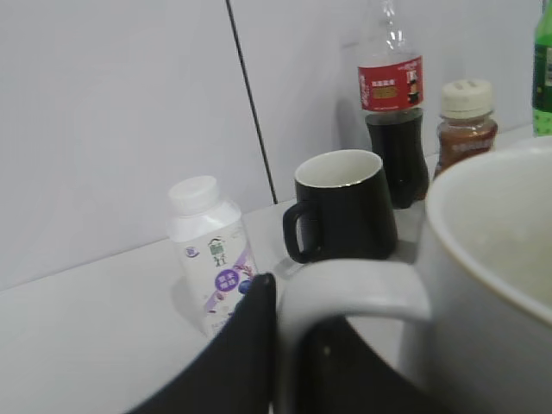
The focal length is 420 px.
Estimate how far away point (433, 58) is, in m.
0.529
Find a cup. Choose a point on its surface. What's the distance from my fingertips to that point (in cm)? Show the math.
Where the fingertips would meet: pixel (285, 317), depth ≈ 12.0 cm
Cup: pixel (343, 210), depth ≈ 36.1 cm
Forward = object depth - fingertip depth = 36.1 - 12.0 = 24.1 cm
Right of the fingertips ≈ 5.5 cm
Down from the fingertips ≈ -1.9 cm
Straight-line distance = √(forward² + right² + down²) = √(24.1² + 5.5² + (-1.9)²) = 24.8 cm
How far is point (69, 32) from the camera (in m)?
0.414
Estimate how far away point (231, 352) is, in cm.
7.9
